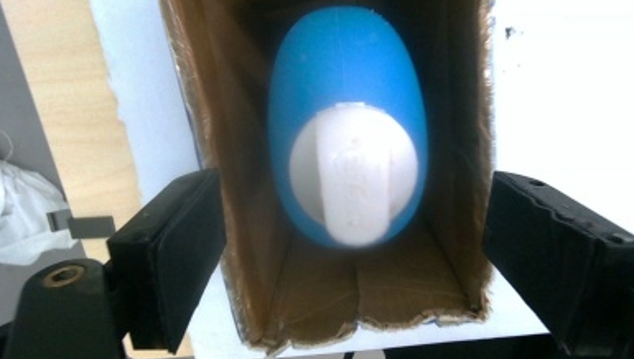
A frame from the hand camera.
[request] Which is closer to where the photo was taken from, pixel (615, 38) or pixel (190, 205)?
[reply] Pixel (190, 205)
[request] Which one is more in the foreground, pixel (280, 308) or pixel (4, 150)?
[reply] Pixel (280, 308)
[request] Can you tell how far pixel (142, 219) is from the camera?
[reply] 7.3 cm
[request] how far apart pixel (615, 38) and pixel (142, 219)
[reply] 32.5 cm
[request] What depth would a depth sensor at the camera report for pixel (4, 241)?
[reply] 103.4 cm
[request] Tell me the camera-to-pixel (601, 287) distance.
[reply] 6.5 cm
